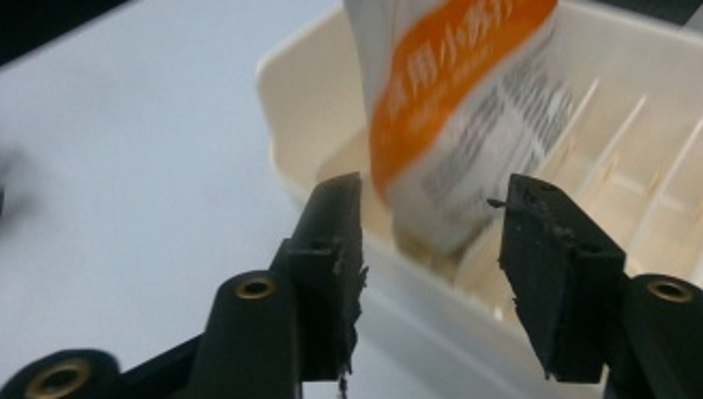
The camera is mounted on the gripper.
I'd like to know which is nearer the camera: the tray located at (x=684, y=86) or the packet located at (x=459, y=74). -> packet
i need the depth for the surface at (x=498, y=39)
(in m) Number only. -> 0.168
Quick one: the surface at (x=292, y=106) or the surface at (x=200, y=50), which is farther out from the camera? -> surface at (x=200, y=50)
